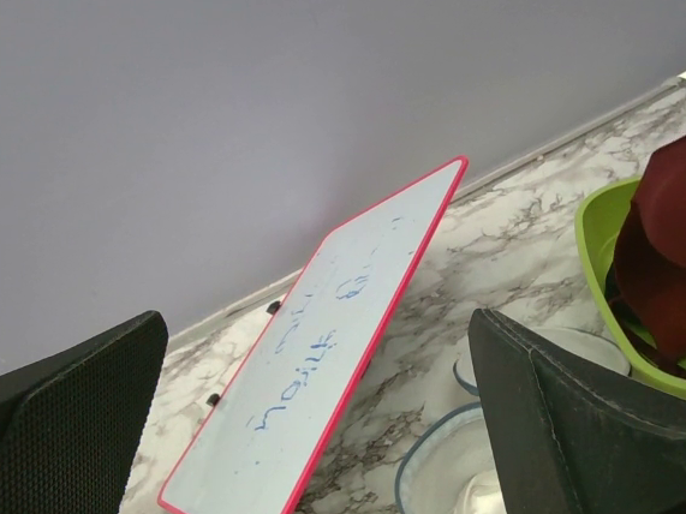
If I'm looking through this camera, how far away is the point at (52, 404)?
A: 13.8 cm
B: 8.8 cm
B
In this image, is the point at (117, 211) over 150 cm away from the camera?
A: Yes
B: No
B
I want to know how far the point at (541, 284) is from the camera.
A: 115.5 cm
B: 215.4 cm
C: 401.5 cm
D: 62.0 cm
D
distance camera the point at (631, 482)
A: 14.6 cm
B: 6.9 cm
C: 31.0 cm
B
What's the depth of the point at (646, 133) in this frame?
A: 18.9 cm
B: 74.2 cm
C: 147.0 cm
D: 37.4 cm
B
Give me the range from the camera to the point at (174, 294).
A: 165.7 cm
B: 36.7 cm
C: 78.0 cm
C
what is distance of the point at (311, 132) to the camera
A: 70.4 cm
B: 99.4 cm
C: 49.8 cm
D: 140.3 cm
A
